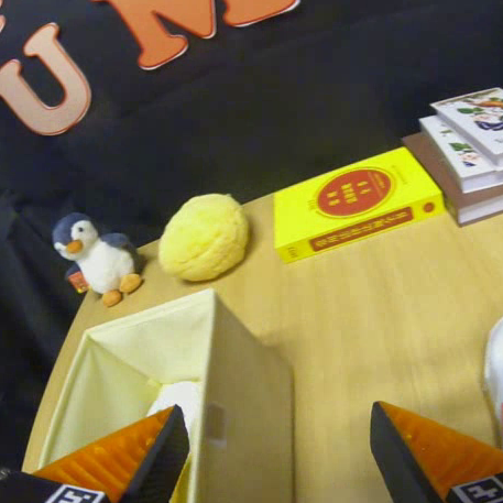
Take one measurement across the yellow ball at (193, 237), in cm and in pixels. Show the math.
Physical size ≈ 14.4 cm
Edge pixels: (161, 237), (248, 237)
Apparent size = 248 - 161 = 87 px
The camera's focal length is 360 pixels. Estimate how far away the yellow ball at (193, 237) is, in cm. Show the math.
Depth = focal length · physical size / apparent size = 360 · 14.4 / 87 = 59.6 cm
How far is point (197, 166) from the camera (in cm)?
81.6
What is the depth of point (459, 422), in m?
0.273
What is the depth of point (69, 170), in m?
0.839
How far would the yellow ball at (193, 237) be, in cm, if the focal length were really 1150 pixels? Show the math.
Depth = focal length · physical size / apparent size = 1150 · 14.4 / 87 = 190.3 cm
